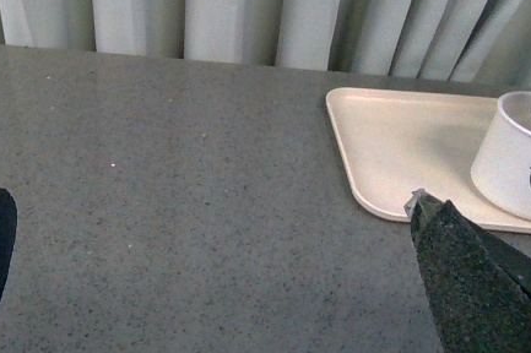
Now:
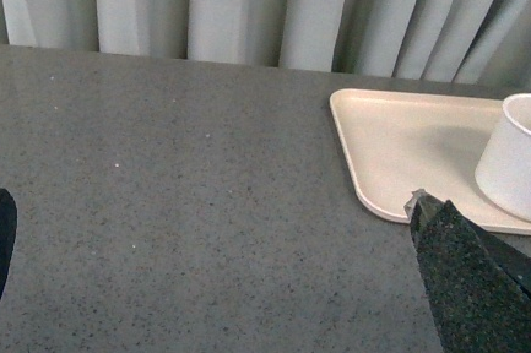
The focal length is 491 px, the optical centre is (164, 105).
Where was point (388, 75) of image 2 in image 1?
[384, 73]
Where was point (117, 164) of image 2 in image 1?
[113, 164]
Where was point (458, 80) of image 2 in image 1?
[454, 78]
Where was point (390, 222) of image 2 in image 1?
[386, 220]
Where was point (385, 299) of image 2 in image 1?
[381, 297]
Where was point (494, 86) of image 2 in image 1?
[491, 84]
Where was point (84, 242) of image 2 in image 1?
[79, 242]
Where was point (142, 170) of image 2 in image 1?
[138, 170]
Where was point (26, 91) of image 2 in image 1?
[22, 91]
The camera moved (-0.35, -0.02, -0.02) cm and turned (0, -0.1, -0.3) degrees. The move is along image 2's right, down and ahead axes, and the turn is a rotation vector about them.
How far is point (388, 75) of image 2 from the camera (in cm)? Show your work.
Match in image 1: (384, 73)
Lens distortion: small
Corrected for the turn = (384, 73) rotated by (0, 0.1, 0.3) degrees = (385, 74)
Shift in x = 385 - 388 = -3 px, too small to triangulate
Depth by eye ≈ 67.4 cm
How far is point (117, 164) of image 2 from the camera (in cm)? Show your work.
Match in image 1: (113, 164)
Lens distortion: small
Corrected for the turn = (113, 164) rotated by (0, 0.1, 0.3) degrees = (114, 164)
Shift in x = 114 - 117 = -3 px, too small to triangulate
Depth by eye ≈ 49.2 cm
